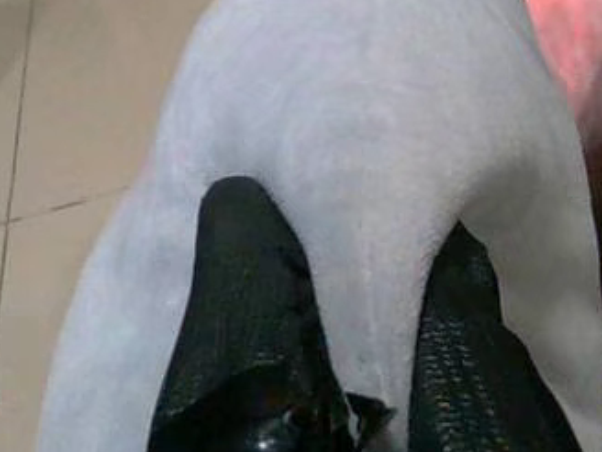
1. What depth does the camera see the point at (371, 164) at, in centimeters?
7.1 centimeters.
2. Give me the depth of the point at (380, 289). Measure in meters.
0.064 meters.
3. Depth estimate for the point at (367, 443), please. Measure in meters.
0.061 meters.
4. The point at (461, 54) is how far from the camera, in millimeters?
94 millimeters.
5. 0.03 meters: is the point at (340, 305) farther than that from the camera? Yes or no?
Yes.
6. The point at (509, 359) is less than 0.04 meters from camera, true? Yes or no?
No.
